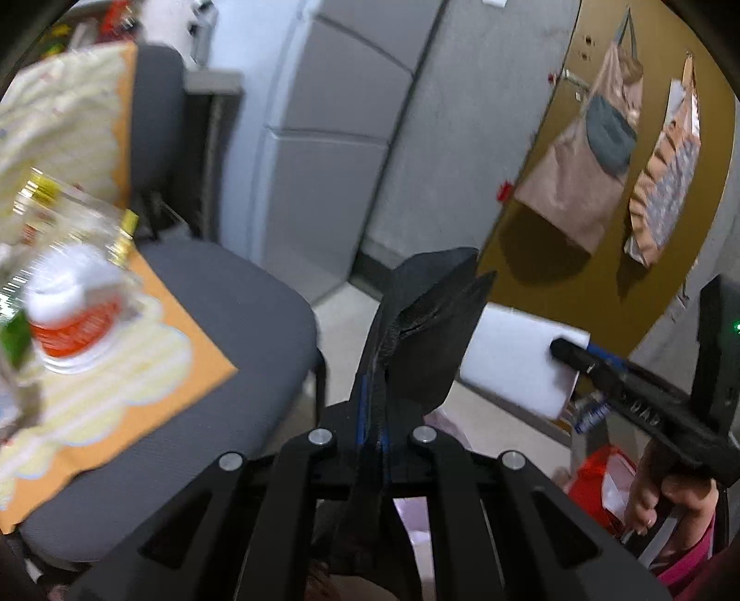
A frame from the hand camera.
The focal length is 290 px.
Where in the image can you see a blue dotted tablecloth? Not found.
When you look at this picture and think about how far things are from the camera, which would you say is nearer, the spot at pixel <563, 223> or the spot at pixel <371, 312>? spot at pixel <563, 223>
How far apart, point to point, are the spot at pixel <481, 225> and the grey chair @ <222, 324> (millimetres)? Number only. 898
